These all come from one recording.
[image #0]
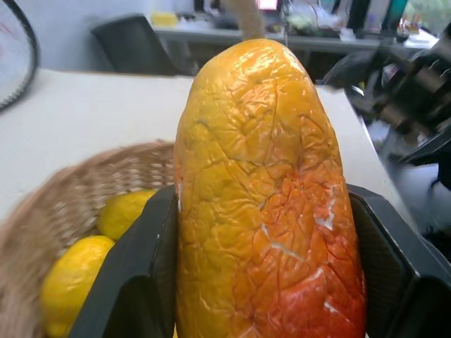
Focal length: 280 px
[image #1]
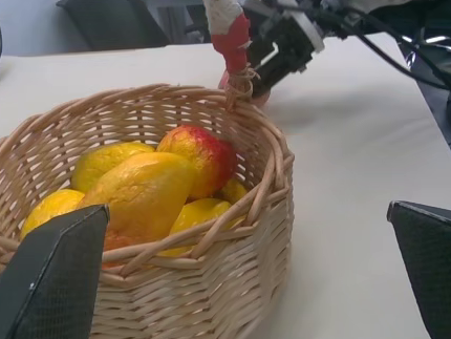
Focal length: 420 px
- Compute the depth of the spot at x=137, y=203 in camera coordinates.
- About 0.222 m
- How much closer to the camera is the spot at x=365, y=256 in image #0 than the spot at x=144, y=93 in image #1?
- 0.261 m
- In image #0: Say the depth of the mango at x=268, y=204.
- About 0.067 m
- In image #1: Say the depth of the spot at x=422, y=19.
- About 0.410 m
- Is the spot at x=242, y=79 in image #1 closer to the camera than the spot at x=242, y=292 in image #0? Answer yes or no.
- No
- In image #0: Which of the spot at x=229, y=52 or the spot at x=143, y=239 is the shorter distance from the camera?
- The spot at x=143, y=239
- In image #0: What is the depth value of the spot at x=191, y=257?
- About 0.069 m
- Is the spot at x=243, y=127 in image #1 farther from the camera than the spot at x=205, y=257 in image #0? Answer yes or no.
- Yes
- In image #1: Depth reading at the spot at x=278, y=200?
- About 0.225 m
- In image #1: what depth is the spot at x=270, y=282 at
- About 0.251 m
